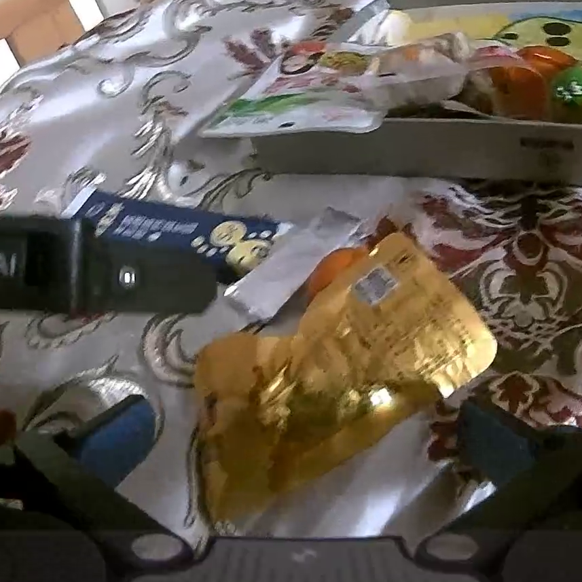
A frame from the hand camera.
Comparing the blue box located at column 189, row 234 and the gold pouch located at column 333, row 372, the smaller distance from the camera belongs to the gold pouch.
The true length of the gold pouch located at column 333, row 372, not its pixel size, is 0.10 meters.
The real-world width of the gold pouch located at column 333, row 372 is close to 0.05 meters.
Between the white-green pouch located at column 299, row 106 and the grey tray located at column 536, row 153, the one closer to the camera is the grey tray.
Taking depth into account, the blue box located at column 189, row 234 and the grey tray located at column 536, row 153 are 0.17 meters apart.
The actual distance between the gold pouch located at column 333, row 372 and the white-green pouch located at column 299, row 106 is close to 0.16 meters.
